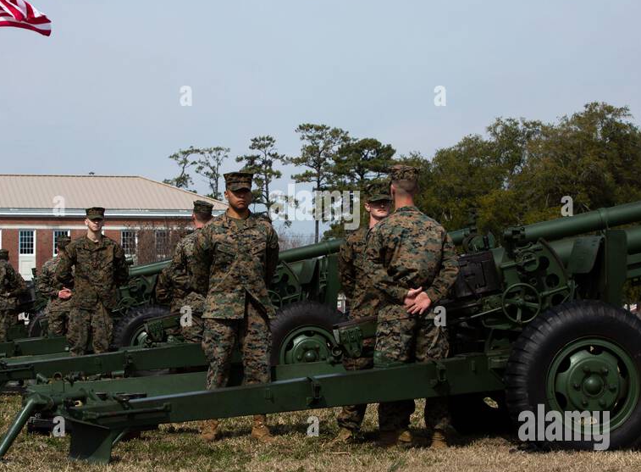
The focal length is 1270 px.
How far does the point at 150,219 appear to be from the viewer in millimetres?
68652

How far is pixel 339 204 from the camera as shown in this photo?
48.5 meters

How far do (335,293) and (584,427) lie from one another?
16.9ft

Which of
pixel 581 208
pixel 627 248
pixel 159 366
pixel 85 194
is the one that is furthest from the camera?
pixel 85 194

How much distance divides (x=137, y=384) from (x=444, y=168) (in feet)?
142

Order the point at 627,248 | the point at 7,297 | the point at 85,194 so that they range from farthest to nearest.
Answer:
the point at 85,194, the point at 7,297, the point at 627,248

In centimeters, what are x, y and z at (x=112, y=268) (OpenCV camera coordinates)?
(-204, 32, 1247)

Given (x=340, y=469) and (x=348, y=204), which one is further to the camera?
(x=348, y=204)

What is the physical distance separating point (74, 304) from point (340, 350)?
14.6 feet

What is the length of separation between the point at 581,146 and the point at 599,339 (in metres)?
39.2

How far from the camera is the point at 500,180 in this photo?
51307 millimetres

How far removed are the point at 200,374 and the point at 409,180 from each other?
2.03 metres

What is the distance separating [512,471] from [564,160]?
39708 millimetres

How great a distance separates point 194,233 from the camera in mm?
9605

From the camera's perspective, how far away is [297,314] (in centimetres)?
1145

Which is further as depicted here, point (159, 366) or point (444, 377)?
point (159, 366)

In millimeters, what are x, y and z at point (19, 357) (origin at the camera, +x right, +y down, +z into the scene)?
(-2948, 1184, 12413)

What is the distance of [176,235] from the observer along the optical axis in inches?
2293

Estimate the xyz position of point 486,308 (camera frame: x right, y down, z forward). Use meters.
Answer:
(1.05, 0.45, 8.02)

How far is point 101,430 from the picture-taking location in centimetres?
724

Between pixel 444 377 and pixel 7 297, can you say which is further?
pixel 7 297

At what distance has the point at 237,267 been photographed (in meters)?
8.74

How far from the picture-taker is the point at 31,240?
2800 inches
